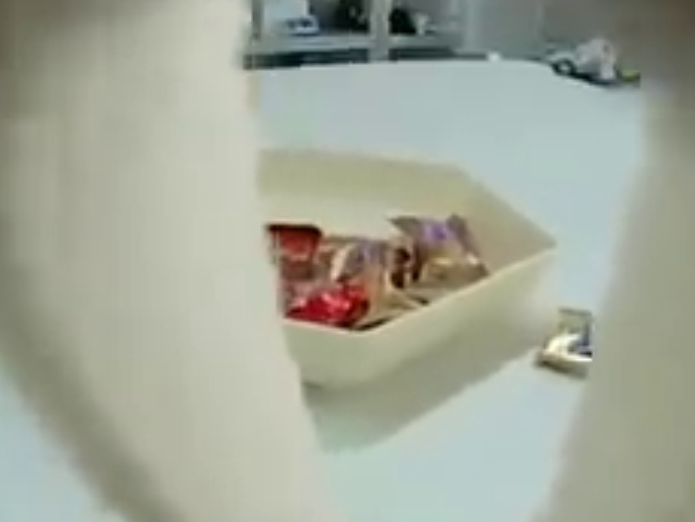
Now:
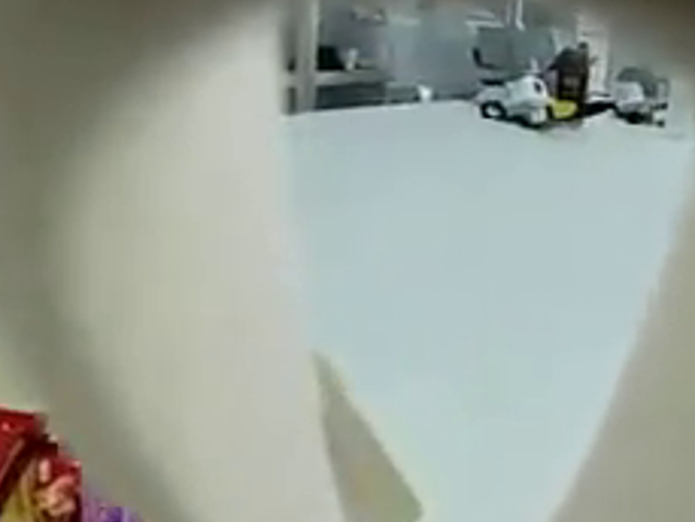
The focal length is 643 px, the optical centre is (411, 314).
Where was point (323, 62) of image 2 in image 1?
[395, 25]
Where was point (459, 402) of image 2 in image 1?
[562, 235]
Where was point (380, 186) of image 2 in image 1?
[474, 113]
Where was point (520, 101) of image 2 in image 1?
[589, 61]
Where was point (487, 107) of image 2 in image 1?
[559, 66]
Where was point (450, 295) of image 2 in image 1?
[545, 180]
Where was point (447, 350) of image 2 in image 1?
[548, 208]
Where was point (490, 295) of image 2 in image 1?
[577, 183]
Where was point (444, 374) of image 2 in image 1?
[548, 220]
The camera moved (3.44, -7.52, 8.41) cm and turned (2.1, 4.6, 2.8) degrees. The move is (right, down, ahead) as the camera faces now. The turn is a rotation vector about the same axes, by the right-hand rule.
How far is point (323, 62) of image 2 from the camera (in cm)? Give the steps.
Same point in image 1: (395, 25)
Lens distortion: too large to triangulate
Depth by eye: about 251.0 cm
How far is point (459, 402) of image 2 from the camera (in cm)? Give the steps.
Same point in image 1: (562, 235)
Lens distortion: small
Without the rotation = (562, 235) rotated by (-2.1, -4.6, -2.8) degrees = (505, 254)
Parallax in y = 254 - 402 = -148 px
Pixels from centre = 254 - 314 = -60 px
Depth = (focal length * move down - pixels from centre * move ahead) / parallax = (643 * (-7.52) - (-60) * 8.41) / (-148) = (-4835.36 - (-504.6)) / (-148) = -4330.76 / (-148) = 29.3 cm
